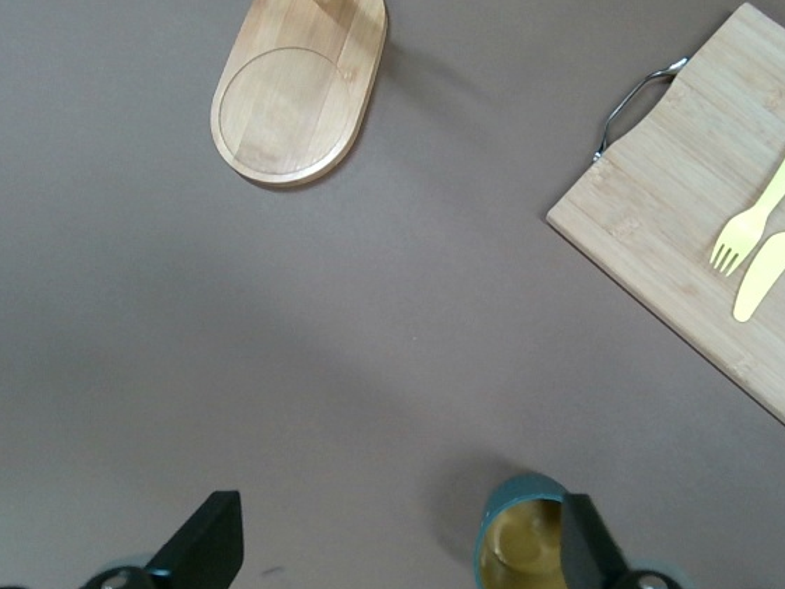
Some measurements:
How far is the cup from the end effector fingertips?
It's 27.2cm.
